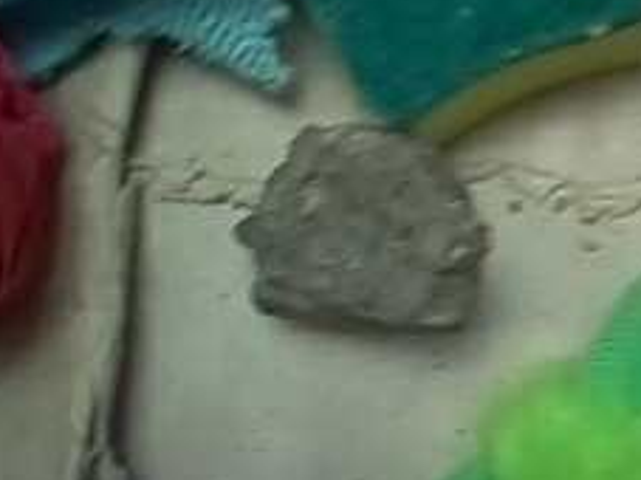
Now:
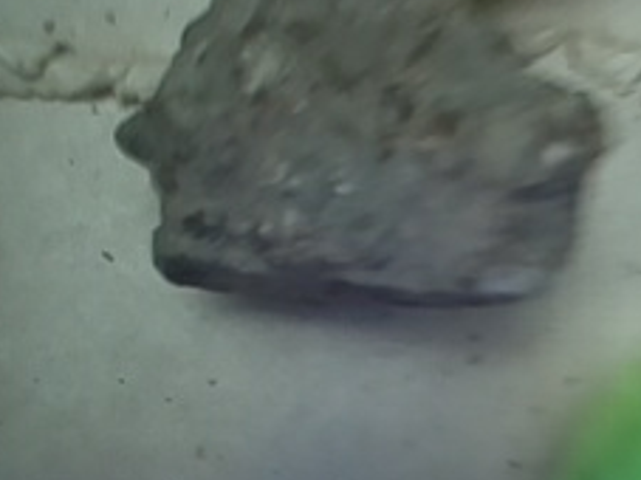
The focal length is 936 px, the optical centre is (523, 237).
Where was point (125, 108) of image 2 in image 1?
[237, 210]
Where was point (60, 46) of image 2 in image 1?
[200, 172]
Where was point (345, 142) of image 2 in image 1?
[354, 241]
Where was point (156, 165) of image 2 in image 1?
[254, 250]
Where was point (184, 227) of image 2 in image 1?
[268, 283]
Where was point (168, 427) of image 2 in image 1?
[255, 398]
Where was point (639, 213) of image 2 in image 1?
[543, 279]
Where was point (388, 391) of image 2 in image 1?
[384, 382]
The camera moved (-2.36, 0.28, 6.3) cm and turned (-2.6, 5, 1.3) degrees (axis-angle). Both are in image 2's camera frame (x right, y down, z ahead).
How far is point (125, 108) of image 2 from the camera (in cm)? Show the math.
Same point in image 1: (237, 210)
Lens distortion: small
Corrected for the turn = (237, 210) rotated by (2.6, -5, -1.3) degrees = (143, 174)
Shift in y = 174 - 108 = 66 px
Pixels from centre = 174 - 237 = -63 px
Depth = (focal length * move down - pixels from centre * move ahead) / shift = (936 * 0.28 - (-63) * 6.3) / 66 = (262.08 - (-396.9)) / 66 = 658.98 / 66 = 10.0 cm
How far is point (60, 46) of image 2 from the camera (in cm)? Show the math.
Same point in image 1: (200, 172)
Lens distortion: too large to triangulate
Depth by eye: about 9.7 cm
